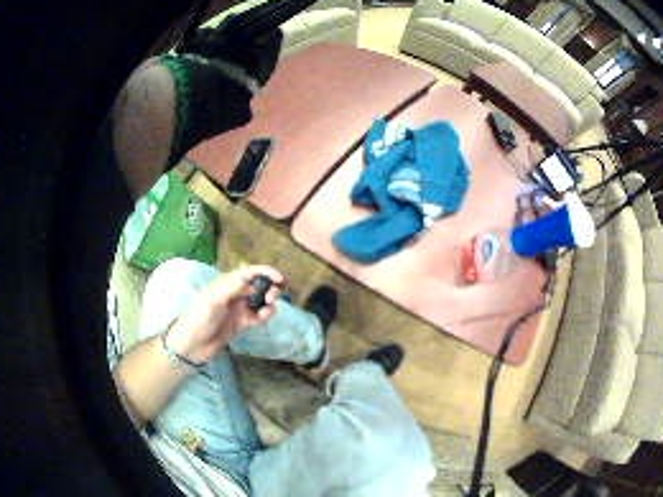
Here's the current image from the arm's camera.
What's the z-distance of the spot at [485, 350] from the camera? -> Approximately 28.5 centimetres.
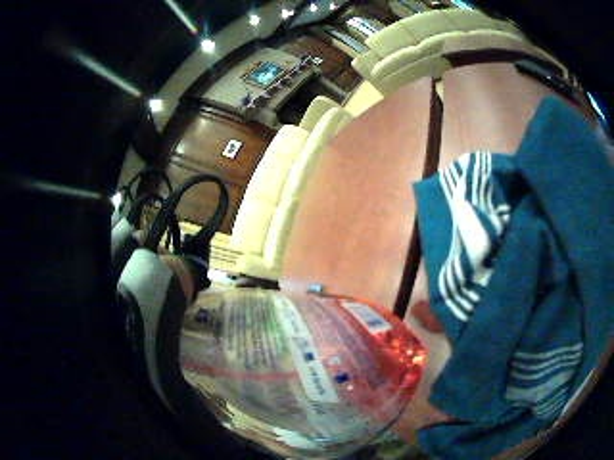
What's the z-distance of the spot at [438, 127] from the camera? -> Approximately 17.9 centimetres.
